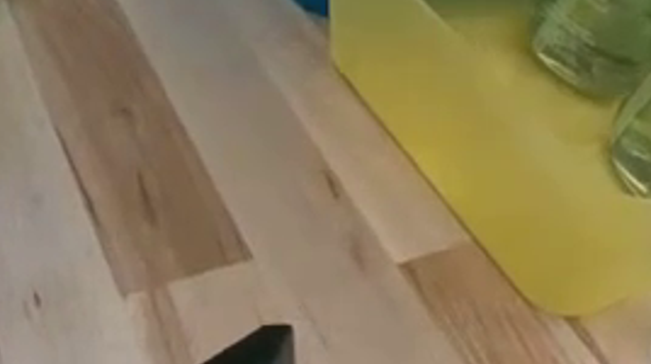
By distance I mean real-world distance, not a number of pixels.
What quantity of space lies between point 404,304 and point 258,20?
6.59 inches

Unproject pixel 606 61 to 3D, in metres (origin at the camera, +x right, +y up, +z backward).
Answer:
(0.127, 0.055, -0.347)

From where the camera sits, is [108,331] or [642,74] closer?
[108,331]

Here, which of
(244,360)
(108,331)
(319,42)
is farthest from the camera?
(319,42)

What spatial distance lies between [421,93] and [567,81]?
0.114 meters

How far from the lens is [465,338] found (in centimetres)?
25.1

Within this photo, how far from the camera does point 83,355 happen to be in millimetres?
232

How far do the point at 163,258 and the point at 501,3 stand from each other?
0.225m

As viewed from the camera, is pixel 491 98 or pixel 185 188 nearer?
pixel 491 98

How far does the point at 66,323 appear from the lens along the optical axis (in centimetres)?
23.9

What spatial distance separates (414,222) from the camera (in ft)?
0.942

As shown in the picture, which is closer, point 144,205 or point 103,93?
point 144,205

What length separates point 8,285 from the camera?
0.247 meters

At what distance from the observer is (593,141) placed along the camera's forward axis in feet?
1.098

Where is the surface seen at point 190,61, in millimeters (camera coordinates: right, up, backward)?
(-55, 50, -339)

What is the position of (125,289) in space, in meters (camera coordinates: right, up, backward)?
(-0.061, -0.034, -0.250)

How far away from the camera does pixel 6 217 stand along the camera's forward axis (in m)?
0.266

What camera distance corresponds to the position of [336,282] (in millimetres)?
262

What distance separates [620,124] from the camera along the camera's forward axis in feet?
1.052

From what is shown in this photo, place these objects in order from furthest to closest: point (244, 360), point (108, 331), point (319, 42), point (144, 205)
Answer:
point (319, 42)
point (144, 205)
point (108, 331)
point (244, 360)

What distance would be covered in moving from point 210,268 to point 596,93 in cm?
20.2

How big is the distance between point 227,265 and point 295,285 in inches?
0.91

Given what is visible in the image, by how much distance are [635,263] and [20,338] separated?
0.186 meters
